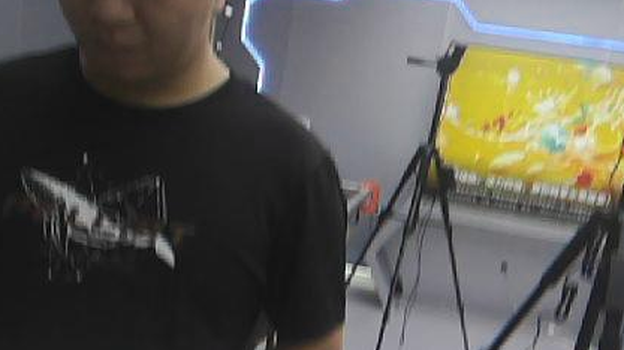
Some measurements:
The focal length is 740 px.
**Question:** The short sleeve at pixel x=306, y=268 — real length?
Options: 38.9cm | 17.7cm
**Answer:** 17.7cm

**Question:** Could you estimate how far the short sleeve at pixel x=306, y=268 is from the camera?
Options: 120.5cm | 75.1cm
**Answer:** 75.1cm

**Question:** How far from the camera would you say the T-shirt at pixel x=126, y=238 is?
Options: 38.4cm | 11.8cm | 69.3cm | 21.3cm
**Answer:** 69.3cm

